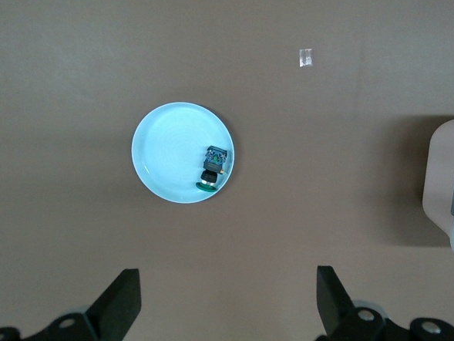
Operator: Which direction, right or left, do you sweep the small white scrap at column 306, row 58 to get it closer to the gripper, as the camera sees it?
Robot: Left.
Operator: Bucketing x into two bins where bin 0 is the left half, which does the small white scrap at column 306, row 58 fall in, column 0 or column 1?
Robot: Column 1.
